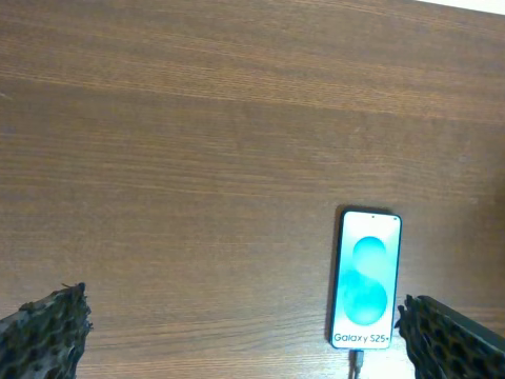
[request] Would the gripper have to move left or right to meet the phone at (369,238)?
[reply] right
[request] Robot self-check: advance 400 millimetres in gripper direction; still short of the phone at (369,238)? Answer yes or no.
[reply] no
